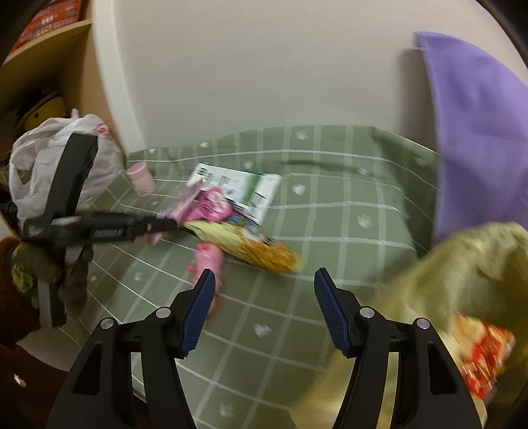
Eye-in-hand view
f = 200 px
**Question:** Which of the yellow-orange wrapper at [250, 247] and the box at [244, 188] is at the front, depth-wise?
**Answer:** yellow-orange wrapper

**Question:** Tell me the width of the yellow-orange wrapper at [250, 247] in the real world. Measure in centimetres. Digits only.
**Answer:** 3.5

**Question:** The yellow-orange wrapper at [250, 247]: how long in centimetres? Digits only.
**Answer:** 14.6

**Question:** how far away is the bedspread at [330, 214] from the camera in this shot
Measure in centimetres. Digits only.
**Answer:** 24.7

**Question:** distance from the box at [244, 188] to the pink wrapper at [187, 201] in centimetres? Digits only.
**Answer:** 9.0

